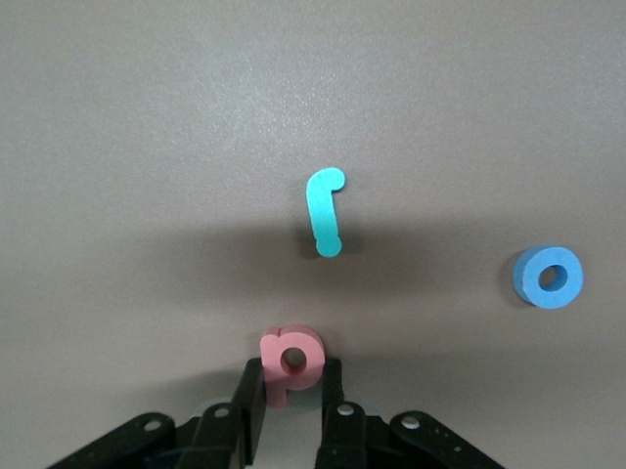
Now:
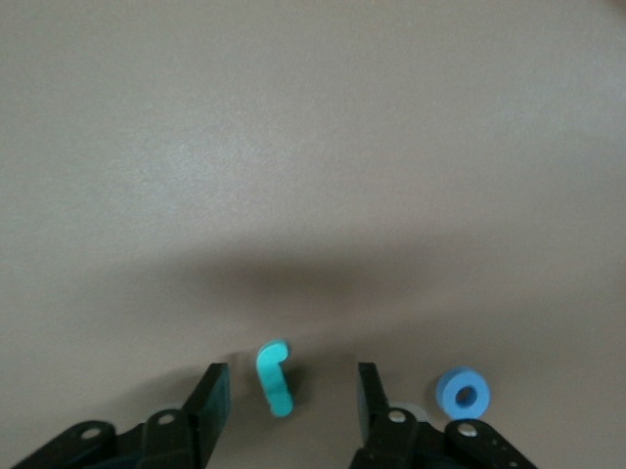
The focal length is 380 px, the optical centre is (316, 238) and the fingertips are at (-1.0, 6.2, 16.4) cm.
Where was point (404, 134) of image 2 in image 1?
out of view
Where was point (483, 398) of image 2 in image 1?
[574, 282]
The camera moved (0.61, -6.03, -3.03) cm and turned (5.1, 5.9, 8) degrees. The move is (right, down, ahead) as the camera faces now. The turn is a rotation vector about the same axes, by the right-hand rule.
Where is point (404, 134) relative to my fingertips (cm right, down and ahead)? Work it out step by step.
Same point in image 1: out of view, so can't triangulate
Depth by eye: about 18.3 cm
Right of the camera = (x - centre x) * depth / focal length = (404 - 316) * 18.3 / 380 = 4.2 cm
Down from the camera = (y - centre y) * depth / focal length = (134 - 238) * 18.3 / 380 = -5.0 cm
From the fingertips = (right, down, depth) - fingertips = (4.2, -5.0, 18.3) - (-1.0, 6.2, 16.4) = (5.2, -11.2, 1.9) cm
Would closing now pinch that exact spot? no
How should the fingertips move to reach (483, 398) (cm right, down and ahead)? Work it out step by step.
Same point in image 1: (574, 282)
Lens distortion: small
Corrected for the turn = (574, 282) rotated by (-5.1, -5.9, -8) degrees = (528, 281)
Disparity in y = 281 - 398 = -117 px
Pixels from centre = 281 - 238 = 43 px
Depth = (focal length * move down - pixels from centre * move ahead) / disparity = (380 * (-6.03) - 43 * (-3.03)) / (-117) = (-2291.4 - (-130.29)) / (-117) = -2161.11 / (-117) = 18.5 cm
Right of the camera = (x - centre x) * depth / focal length = (483 - 316) * 18.5 / 380 = 8.1 cm
Down from the camera = (y - centre y) * depth / focal length = (398 - 238) * 18.5 / 380 = 7.8 cm
From the fingertips = (right, down, depth) - fingertips = (8.1, 7.8, 18.5) - (-1.0, 6.2, 16.4) = (9.1, 1.6, 2.1) cm
Would closing now pinch that exact spot? no
